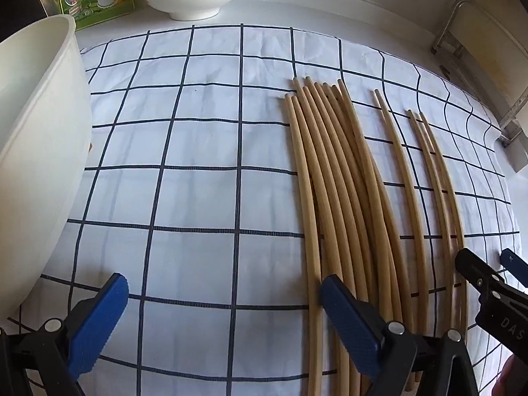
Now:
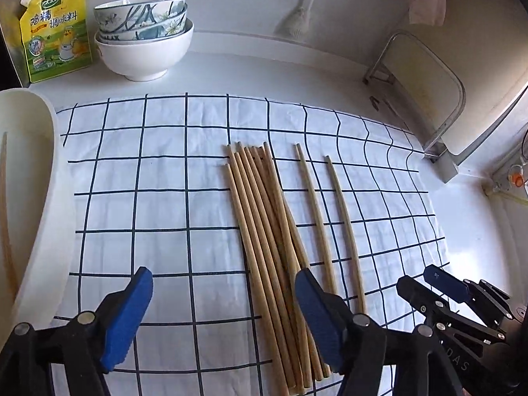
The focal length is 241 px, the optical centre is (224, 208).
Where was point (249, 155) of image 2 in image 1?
[321, 91]
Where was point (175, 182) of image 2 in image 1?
[224, 111]
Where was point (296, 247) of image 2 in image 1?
[384, 208]
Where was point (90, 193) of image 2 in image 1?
[114, 124]
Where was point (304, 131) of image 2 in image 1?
[382, 78]
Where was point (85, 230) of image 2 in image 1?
[100, 167]
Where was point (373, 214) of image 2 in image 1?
[460, 186]
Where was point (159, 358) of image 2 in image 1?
[173, 353]
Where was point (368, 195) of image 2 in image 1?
[454, 163]
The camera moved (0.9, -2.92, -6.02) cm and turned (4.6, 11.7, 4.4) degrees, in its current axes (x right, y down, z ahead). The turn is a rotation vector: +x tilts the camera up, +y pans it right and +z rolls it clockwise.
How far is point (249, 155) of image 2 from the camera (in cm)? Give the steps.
Same point in image 1: (321, 91)
Lens distortion: too large to triangulate
Depth ~ 24.5 cm
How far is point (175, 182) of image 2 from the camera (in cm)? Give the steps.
Same point in image 1: (224, 111)
Lens distortion: too large to triangulate
Depth ~ 22.3 cm
